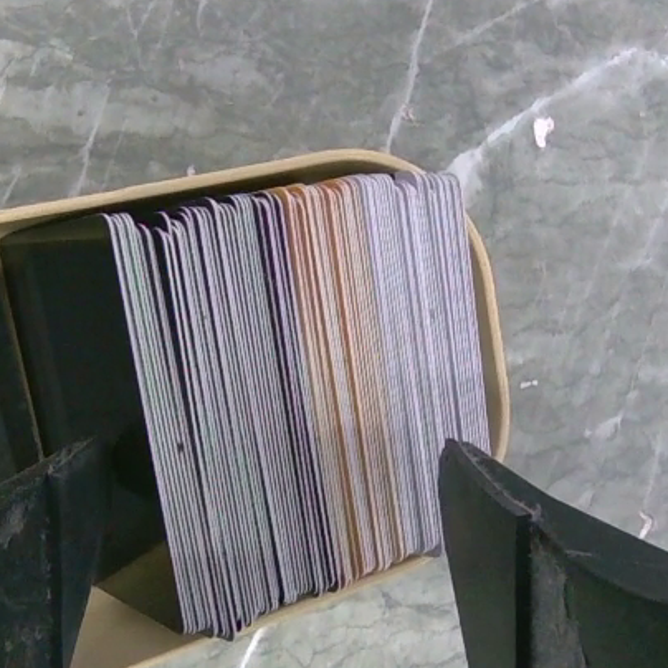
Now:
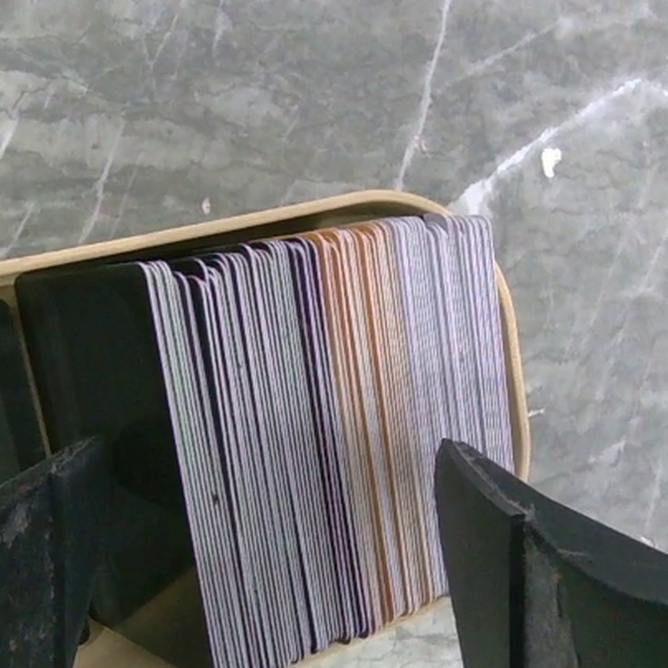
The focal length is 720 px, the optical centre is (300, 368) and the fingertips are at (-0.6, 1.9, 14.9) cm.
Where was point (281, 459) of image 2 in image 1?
[249, 414]
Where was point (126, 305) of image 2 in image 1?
[95, 259]
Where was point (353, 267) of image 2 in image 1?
[319, 222]
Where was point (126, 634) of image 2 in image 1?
[105, 588]
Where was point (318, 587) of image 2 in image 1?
[287, 555]
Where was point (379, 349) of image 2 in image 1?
[346, 304]
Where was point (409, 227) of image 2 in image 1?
[377, 183]
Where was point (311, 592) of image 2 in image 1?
[280, 559]
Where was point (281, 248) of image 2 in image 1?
[246, 203]
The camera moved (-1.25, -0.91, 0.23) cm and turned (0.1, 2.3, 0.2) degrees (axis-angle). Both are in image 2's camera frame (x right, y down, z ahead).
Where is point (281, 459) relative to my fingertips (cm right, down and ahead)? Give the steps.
Match in image 1: (249, 414)
Lens distortion: small
Without the rotation = (249, 414) rotated by (-0.1, -2.3, -0.2) degrees = (220, 416)
Disparity in x = 220 - 281 = -61 px
Pixels from centre = 220 - 300 = -80 px
Depth = (focal length · move right - pixels from centre · move ahead) / disparity = (720 · (-1.25) - (-80) · 0.23) / (-61) = (-900 - (-18.4)) / (-61) = -881.6 / (-61) = 14.5 cm
Right of the camera = (x - centre x) · depth / focal length = (281 - 300) · 14.5 / 720 = -0.4 cm
Down from the camera = (y - centre y) · depth / focal length = (459 - 368) · 14.5 / 720 = 1.8 cm
Offset = (right, down, depth) - fingertips = (-0.4, 1.8, 14.5) - (-0.6, 1.9, 14.9) = (0.2, -0.1, -0.4) cm
Would the fingertips close on that exact spot? yes
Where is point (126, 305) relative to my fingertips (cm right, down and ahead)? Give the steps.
Match in image 1: (95, 259)
Lens distortion: small
Without the rotation = (95, 259) rotated by (-0.1, -2.3, -0.2) degrees = (63, 260)
Disparity in x = 63 - 126 = -63 px
Pixels from centre = 63 - 300 = -237 px
Depth = (focal length · move right - pixels from centre · move ahead) / disparity = (720 · (-1.25) - (-237) · 0.23) / (-63) = (-900 - (-54.51)) / (-63) = -845.49 / (-63) = 13.4 cm
Right of the camera = (x - centre x) · depth / focal length = (126 - 300) · 13.4 / 720 = -3.2 cm
Down from the camera = (y - centre y) · depth / focal length = (305 - 368) · 13.4 / 720 = -1.2 cm
Offset = (right, down, depth) - fingertips = (-3.2, -1.2, 13.4) - (-0.6, 1.9, 14.9) = (-2.6, -3.1, -1.5) cm
Would the fingertips close on that exact spot? no
